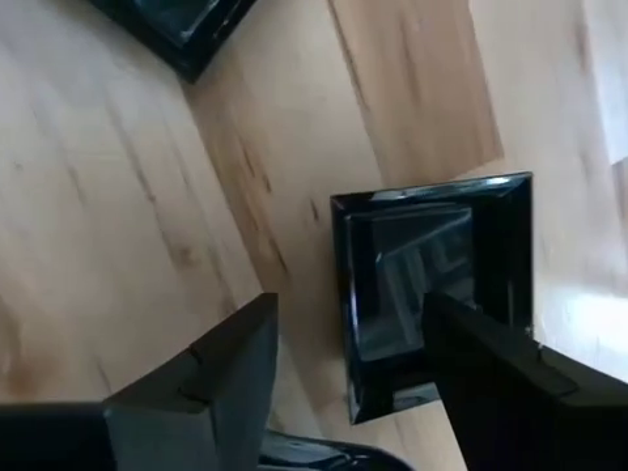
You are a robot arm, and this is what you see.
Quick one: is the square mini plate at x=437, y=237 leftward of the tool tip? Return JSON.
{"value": false}
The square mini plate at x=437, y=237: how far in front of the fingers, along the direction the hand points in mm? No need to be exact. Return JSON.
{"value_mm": 18}
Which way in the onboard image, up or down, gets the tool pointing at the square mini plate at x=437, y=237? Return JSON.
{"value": "up"}
